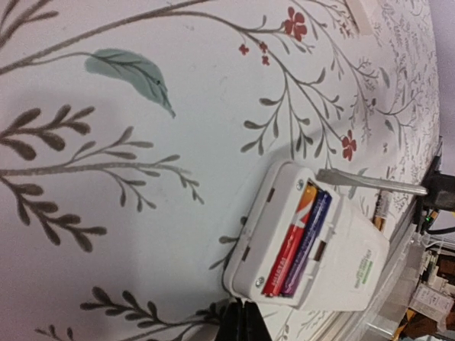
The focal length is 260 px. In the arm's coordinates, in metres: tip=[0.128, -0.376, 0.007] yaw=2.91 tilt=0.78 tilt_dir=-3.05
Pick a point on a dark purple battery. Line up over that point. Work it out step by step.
Dark purple battery: pixel (323, 200)
Spot straight below the gripper: (237, 307)
Offset right in the picture ≈ 0.031 m
Offset up in the picture ≈ 0.042 m
Picture right, in the arm's axes = (cos(yaw), sin(yaw)) = (cos(2.91), sin(2.91)) = (-0.973, 0.230)
Picture up, in the arm's axes = (-sin(yaw), cos(yaw)) = (-0.230, -0.973)
Move = offset right × picture right + offset up × picture up = 0.031 × (-0.973, 0.230) + 0.042 × (-0.230, -0.973) = (-0.040, -0.034) m
New position = tip + move = (0.128, -0.376) + (-0.040, -0.034) = (0.088, -0.410) m
Length of the move = √((-0.040)² + (-0.034)²) = 0.052 m
Lined up before the move (within 0.02 m)? 0.052 ≥ 0.02, so no
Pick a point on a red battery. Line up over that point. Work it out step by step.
Red battery: pixel (280, 268)
Spot straight below the gripper: (237, 307)
Offset right in the picture ≈ 0.008 m
Offset up in the picture ≈ 0.021 m
Picture right, in the arm's axes = (cos(yaw), sin(yaw)) = (cos(2.91), sin(2.91)) = (-0.973, 0.230)
Picture up, in the arm's axes = (-sin(yaw), cos(yaw)) = (-0.230, -0.973)
Move = offset right × picture right + offset up × picture up = 0.008 × (-0.973, 0.230) + 0.021 × (-0.230, -0.973) = (-0.013, -0.019) m
New position = tip + move = (0.128, -0.376) + (-0.013, -0.019) = (0.115, -0.395) m
Length of the move = √((-0.013)² + (-0.019)²) = 0.023 m
Lined up before the move (within 0.02 m)? 0.023 ≥ 0.02, so no
